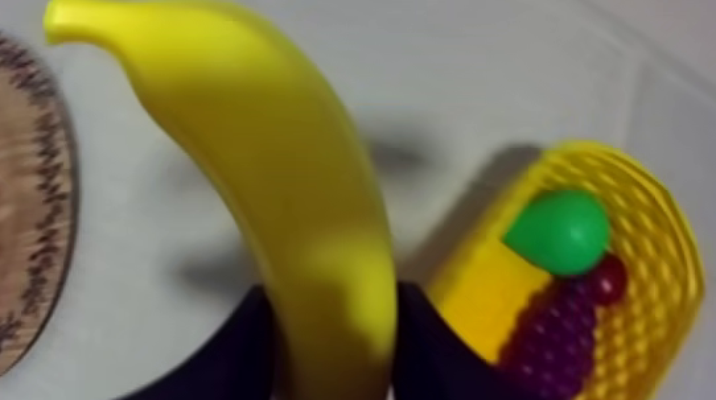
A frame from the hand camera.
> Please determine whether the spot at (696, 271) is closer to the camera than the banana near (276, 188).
no
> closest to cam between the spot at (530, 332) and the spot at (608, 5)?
the spot at (530, 332)
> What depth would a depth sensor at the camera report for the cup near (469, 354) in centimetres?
I can't see the cup here.
